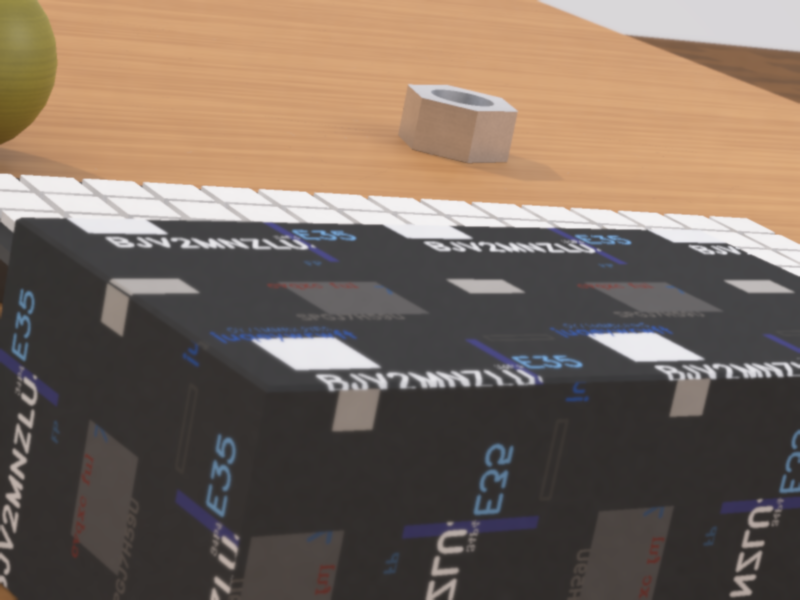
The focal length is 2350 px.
<question>Pixel [296, 473] is how far from the nut at [457, 124]? Answer in a sentence.</question>
<answer>My estimate is 52 cm.</answer>
<question>Looking from the camera, how much further away is the nut at [457, 124] than pixel [702, 510]? Tell me briefly.</question>
<answer>45 cm behind.</answer>
<question>From the camera's point of view, which is nearer: pixel [785, 424] or pixel [296, 473]? Answer in a sentence.</question>
<answer>The closer one is pixel [296, 473].</answer>
<question>Tell me how far into the scene pixel [64, 75] sits, measured from the camera. Tell me briefly.</question>
<answer>90 cm or so.</answer>
<question>Taking depth into account, what's the distance between pixel [592, 514] and pixel [61, 515]? Tell me briefly.</question>
<answer>Estimated: 9 cm.</answer>
<question>Say the depth of pixel [592, 514]. Tell me briefly.</question>
<answer>Estimated at 41 cm.</answer>
<question>What is the distance between the camera and pixel [34, 235]? Tell me briefly.</question>
<answer>About 43 cm.</answer>
<question>What is the depth value of pixel [61, 515]? Tell me briefly.</question>
<answer>42 cm from the camera.</answer>
